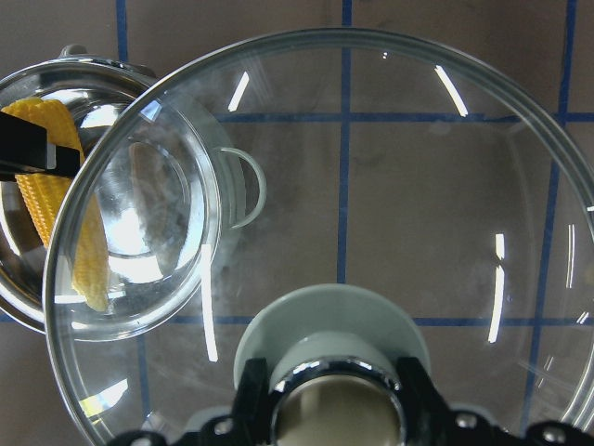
(1) Checking: how far is pixel (523, 398) from my camera right now? (in inches) Tell me briefly.
Solution: It's 20.8 in away.
(2) Say the depth of pixel (256, 394). (in inches) Tell me briefly.
Solution: Around 5.1 in.
(3) Pixel (159, 113): less than 10 in from camera?
Solution: yes
(4) I want to know how far pixel (538, 223) is from the camera. (in inches) Tell me briefly.
Solution: Depth: 19.3 in.
(5) If I'm looking through this camera, how far away is pixel (540, 75)? (in inches) Tell me briefly.
Solution: It's roughly 18.2 in from the lens.
